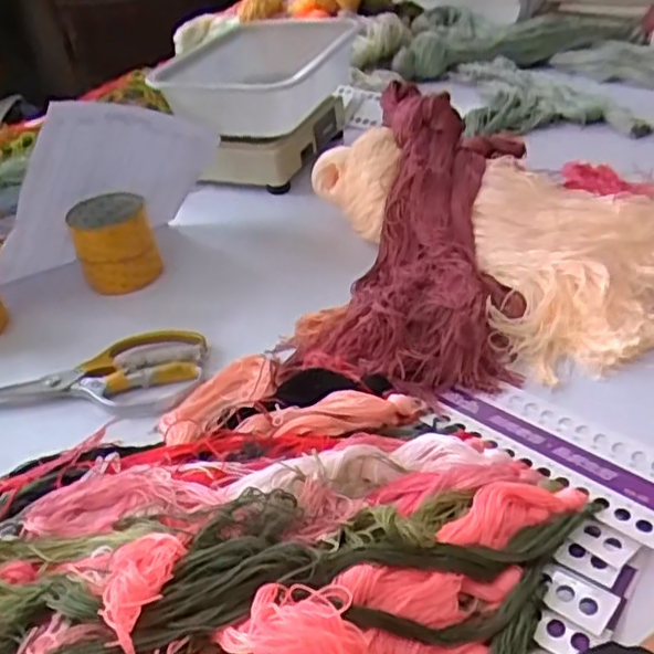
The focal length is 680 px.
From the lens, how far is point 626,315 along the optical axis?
57.6 cm

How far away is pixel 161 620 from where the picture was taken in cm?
33.0

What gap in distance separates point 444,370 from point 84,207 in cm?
43.8

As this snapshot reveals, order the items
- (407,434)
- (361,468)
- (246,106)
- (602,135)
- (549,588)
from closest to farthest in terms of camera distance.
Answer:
(549,588), (361,468), (407,434), (246,106), (602,135)

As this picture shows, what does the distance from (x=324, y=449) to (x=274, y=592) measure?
0.486ft

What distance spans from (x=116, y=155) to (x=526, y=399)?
50.7 centimetres

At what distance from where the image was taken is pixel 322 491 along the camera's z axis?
1.362 ft

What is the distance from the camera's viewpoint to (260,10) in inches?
51.78

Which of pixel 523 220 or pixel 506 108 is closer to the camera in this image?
pixel 523 220

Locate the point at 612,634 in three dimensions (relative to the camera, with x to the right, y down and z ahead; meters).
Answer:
(0.154, 0.166, 0.367)

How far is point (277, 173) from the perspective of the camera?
0.87 m

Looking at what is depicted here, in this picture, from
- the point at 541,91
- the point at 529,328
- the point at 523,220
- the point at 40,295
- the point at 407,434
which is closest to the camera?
the point at 407,434

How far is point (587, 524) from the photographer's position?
1.377ft

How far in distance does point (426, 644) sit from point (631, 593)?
124 mm

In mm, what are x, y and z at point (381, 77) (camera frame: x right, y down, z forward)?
(98, -448, 1225)

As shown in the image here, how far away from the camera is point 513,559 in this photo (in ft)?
1.28

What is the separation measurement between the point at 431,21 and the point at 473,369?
4.054 ft

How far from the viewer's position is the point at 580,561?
1.317ft

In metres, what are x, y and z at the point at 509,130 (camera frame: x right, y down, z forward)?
(0.276, -0.297, 1.030)

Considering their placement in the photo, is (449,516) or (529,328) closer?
(449,516)

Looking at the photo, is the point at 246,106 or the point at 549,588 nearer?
the point at 549,588

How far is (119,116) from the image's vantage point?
707mm

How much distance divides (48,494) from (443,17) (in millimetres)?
1470
